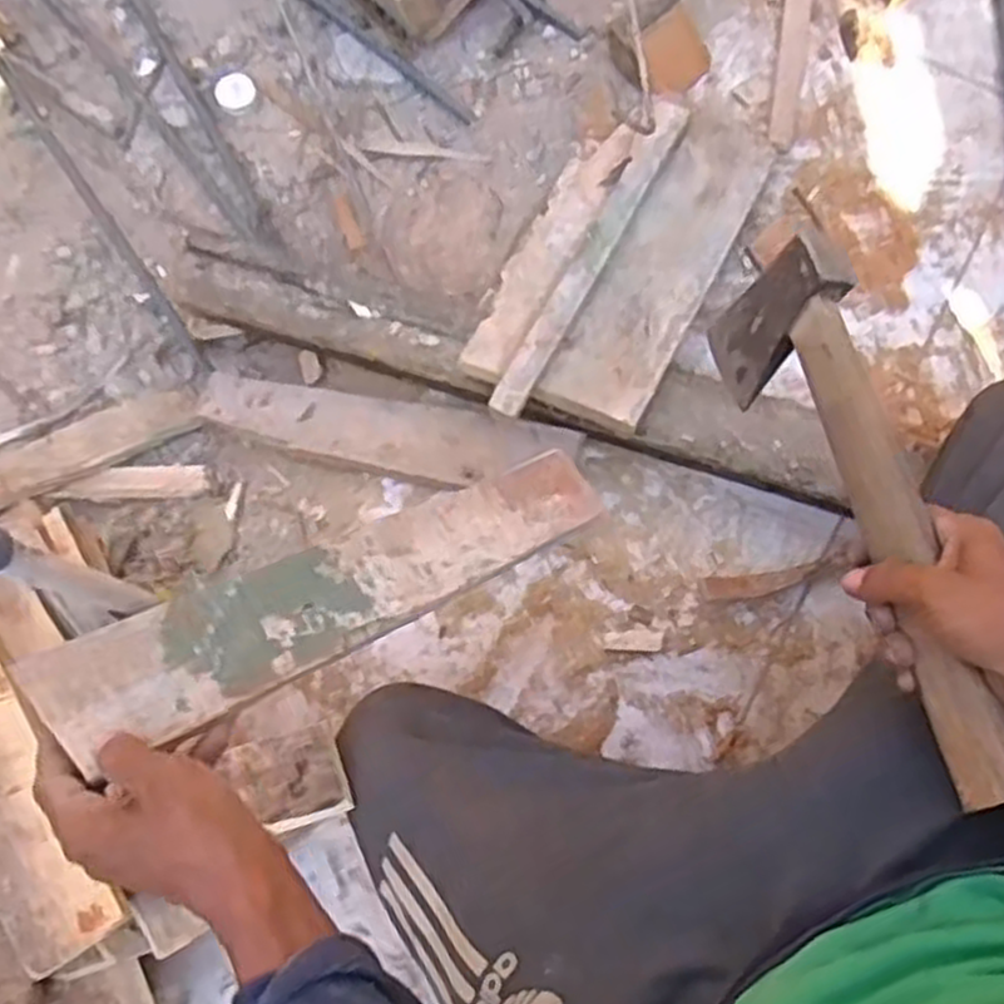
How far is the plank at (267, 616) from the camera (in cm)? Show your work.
Edge pixels: (42, 724), (592, 485)
Actual size ≈ 35.2 cm
Apparent size = sqrt((592 - 42)^2 + (724 - 485)^2) = 600 px
Focal length ≈ 940 px
Distance = focal length * actual size / apparent size = 940 * 35.2 / 600 = 55.1 cm
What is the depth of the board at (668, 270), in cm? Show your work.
Edge pixels: (746, 126), (581, 419)
Actual size ≈ 29.3 cm
Apparent size = sqrt((746 - 581)^2 + (419 - 126)^2) = 336 px
Distance = focal length * actual size / apparent size = 940 * 29.3 / 336 = 82.0 cm
